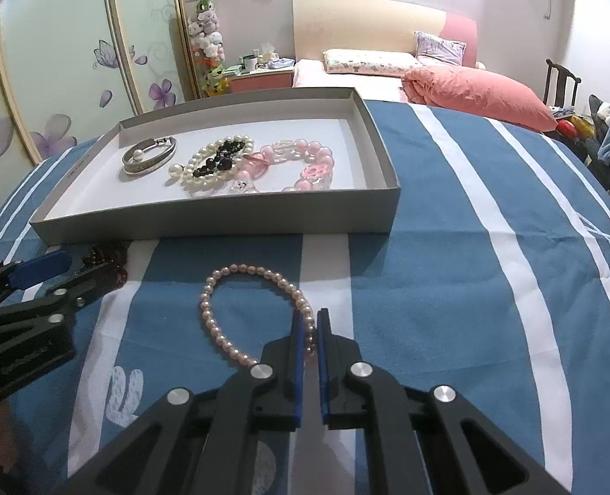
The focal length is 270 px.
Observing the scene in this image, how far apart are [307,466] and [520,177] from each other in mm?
310

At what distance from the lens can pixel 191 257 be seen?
0.528 feet

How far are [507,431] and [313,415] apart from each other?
9.8 cm

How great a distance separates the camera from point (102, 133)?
990mm

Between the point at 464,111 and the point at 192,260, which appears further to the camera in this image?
the point at 464,111

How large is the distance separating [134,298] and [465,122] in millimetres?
412

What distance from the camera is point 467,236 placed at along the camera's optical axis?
0.524 feet

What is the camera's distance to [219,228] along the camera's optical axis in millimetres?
163

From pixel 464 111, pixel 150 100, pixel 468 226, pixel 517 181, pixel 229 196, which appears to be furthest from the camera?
pixel 150 100

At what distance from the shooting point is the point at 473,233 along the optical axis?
0.531 feet

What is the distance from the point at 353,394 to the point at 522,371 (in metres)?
0.110

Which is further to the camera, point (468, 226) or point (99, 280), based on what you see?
point (468, 226)

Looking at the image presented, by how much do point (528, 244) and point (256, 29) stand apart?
2254 millimetres

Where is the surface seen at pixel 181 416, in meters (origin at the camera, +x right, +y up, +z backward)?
(-0.030, -0.041, -0.051)

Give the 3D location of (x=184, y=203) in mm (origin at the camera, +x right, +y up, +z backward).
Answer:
(-70, 25, -144)

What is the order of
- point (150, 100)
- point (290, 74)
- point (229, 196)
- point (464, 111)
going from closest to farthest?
1. point (229, 196)
2. point (464, 111)
3. point (150, 100)
4. point (290, 74)

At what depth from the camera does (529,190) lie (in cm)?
19.6

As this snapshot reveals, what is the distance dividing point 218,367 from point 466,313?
0.132 metres

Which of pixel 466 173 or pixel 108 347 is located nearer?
pixel 108 347

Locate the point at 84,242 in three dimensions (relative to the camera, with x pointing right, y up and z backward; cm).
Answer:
(-19.1, 0.6, -17.5)

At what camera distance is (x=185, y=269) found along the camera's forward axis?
155 millimetres

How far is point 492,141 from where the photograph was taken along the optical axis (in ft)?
0.857

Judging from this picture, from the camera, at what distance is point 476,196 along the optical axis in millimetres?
188
